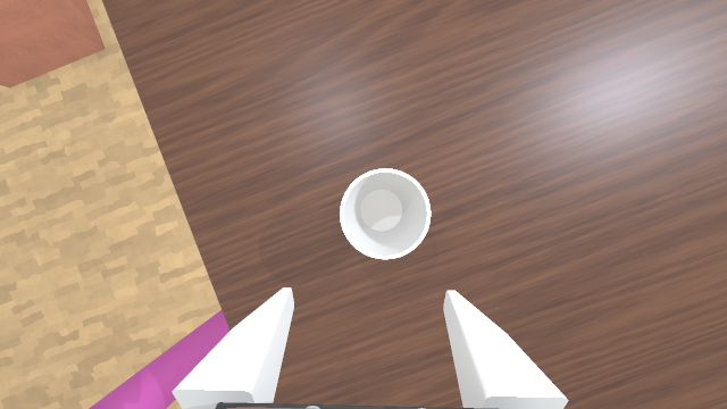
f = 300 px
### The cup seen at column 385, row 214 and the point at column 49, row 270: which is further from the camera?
point at column 49, row 270

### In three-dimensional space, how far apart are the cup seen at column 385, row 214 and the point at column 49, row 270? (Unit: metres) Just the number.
1.662

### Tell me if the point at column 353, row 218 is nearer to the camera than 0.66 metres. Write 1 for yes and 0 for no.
1

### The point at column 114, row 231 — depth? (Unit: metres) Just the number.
1.249

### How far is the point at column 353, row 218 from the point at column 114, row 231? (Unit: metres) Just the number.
1.425

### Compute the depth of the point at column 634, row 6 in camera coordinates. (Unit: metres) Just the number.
0.298

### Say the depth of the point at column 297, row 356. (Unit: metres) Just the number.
0.312

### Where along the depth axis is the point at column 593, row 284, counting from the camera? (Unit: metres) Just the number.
0.304

